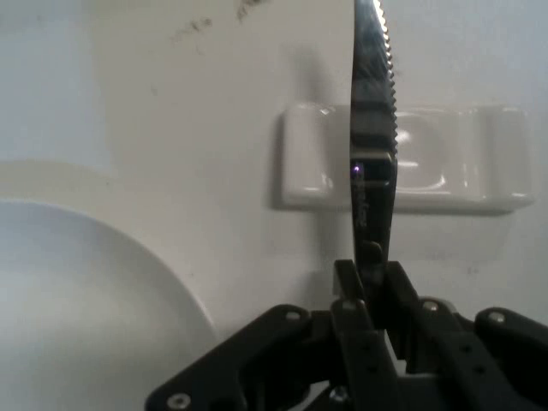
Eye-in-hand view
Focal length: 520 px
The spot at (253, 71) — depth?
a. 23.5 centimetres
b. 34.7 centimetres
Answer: a
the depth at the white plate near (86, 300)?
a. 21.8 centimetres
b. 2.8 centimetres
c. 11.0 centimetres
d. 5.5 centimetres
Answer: a
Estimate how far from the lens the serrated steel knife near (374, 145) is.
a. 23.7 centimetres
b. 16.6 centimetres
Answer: b
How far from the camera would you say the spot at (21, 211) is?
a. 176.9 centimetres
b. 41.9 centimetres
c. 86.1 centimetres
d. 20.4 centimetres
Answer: d
